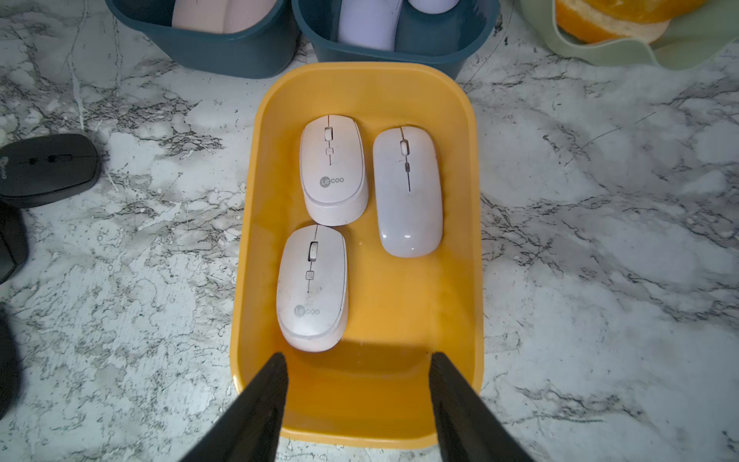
For a two-finger grasp, how wide is the small white mouse at <404, 153>? Roughly is fine.
Answer:
5 cm
Depth to the yellow box at <358, 392>, please. Roughly is fine.
Answer:
21 cm
How long is it, the small white mouse at <404, 153>? Roughly is fine.
Answer:
10 cm
